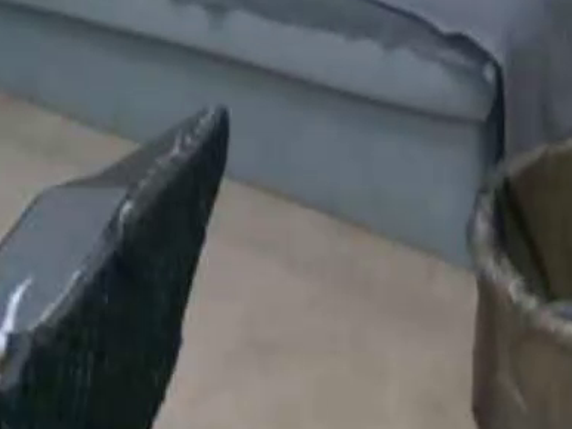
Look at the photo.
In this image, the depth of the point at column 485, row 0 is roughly 82.1 cm.
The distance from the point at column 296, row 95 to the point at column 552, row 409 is 65.0 cm.
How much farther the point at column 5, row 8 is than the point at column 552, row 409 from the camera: 111.1 cm.
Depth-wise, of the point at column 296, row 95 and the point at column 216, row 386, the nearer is the point at column 216, row 386.
